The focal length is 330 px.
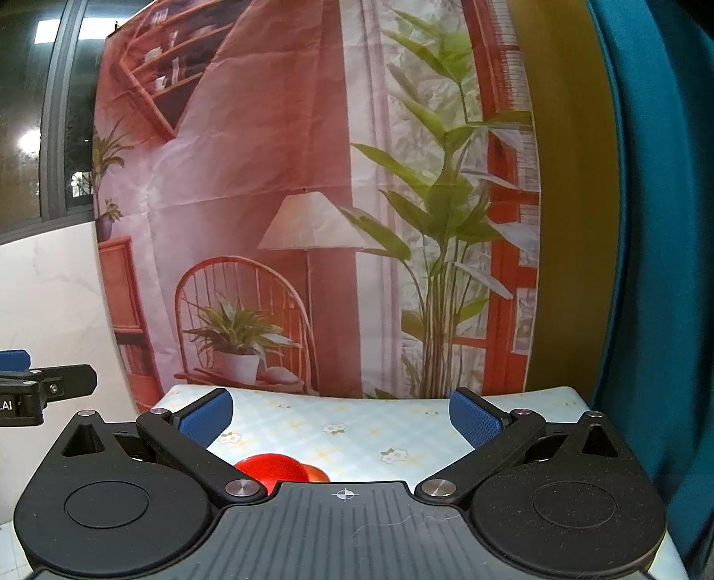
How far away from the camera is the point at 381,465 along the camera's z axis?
50.8 cm

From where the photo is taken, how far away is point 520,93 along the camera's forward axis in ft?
1.663

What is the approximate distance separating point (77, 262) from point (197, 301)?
1.986ft

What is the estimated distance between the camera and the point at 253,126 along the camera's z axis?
65.9 cm

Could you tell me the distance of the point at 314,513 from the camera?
0.167 ft

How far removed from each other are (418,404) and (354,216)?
41.7cm

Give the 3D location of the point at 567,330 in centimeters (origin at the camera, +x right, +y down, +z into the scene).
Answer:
(53.7, 4.3, 67.0)

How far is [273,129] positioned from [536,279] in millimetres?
658

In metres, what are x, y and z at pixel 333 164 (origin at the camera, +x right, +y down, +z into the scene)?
(-0.022, -0.309, 0.650)

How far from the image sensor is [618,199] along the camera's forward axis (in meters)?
0.558

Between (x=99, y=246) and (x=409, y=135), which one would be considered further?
(x=99, y=246)

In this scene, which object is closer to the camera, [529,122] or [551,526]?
[551,526]

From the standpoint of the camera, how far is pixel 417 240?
660 mm

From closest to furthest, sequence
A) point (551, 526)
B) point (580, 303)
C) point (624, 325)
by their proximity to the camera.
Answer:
point (551, 526) → point (624, 325) → point (580, 303)

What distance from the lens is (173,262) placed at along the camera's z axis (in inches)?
32.10

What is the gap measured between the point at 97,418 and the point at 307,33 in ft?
2.707

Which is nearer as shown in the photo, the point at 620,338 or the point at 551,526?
the point at 551,526

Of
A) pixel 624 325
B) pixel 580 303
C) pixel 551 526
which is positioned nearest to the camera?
pixel 551 526

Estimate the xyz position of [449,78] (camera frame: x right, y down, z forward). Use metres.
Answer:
(0.217, -0.479, 0.537)

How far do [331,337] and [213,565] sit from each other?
73.9 cm

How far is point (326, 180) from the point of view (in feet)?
2.176

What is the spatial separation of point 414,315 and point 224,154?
1.901ft

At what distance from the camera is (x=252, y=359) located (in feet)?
2.760
